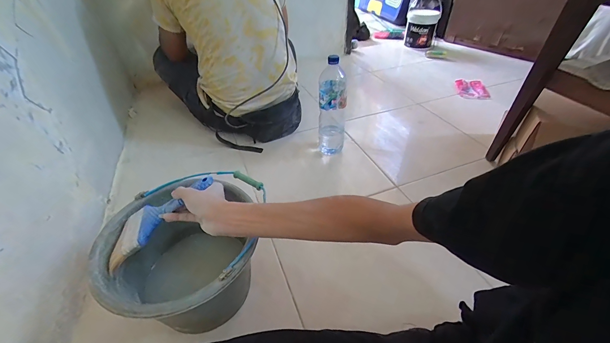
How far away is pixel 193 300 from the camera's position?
392mm

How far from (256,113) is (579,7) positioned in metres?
0.831

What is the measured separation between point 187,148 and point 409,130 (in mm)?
850

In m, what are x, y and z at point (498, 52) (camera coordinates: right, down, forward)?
(1.071, -0.660, 1.526)

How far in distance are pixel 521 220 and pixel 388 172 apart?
2.159 ft

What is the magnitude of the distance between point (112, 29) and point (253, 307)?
4.350ft

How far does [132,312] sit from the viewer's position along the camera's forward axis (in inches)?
14.73

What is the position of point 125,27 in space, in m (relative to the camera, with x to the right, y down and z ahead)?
(-0.794, -0.636, 1.215)

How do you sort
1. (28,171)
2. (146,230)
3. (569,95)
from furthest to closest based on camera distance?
(569,95)
(28,171)
(146,230)

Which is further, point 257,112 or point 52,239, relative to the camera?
point 257,112

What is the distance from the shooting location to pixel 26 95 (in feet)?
1.873

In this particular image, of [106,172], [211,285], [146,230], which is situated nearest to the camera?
[211,285]

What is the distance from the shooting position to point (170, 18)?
35.68 inches

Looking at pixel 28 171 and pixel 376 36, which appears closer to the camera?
pixel 28 171

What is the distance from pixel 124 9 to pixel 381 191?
1.298m

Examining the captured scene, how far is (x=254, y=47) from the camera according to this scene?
0.868 m

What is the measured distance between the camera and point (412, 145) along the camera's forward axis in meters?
0.974

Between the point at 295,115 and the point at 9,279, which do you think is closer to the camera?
the point at 9,279

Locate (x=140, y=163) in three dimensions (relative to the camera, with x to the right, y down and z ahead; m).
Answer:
(-0.592, -0.031, 0.991)

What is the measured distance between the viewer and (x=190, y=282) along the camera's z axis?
604mm

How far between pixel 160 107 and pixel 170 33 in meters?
0.433

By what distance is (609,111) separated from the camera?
0.602m

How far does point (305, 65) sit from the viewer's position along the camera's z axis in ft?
4.609
